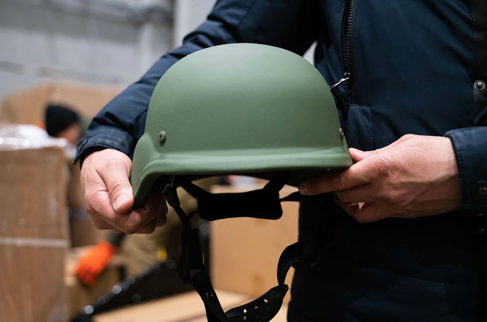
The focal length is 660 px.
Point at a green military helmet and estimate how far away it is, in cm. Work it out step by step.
Pixel: (239, 117)
Endpoints: (146, 129), (335, 107)
Span in pixels = √((335 − 146)² + (129 − 107)²) = 190 px
Real span ≈ 24.6 cm
Distance = focal length × real span / span in pixels = 660 × 24.6 / 190 = 85.5 cm
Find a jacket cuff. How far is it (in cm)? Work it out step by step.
Pixel: (105, 142)
Endpoints: (76, 146), (134, 137)
Span in pixels = √((134 − 76)² + (146 − 137)²) = 59 px
Real span ≈ 8.6 cm
Distance = focal length × real span / span in pixels = 660 × 8.6 / 59 = 96.2 cm
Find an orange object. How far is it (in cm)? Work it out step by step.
Pixel: (94, 263)
Endpoints: (80, 280), (109, 243)
Span in pixels = √((109 − 80)² + (280 − 243)²) = 47 px
Real span ≈ 14.2 cm
Distance = focal length × real span / span in pixels = 660 × 14.2 / 47 = 199.4 cm
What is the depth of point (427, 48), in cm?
87.7
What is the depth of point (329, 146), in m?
0.870
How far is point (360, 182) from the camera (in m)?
0.823
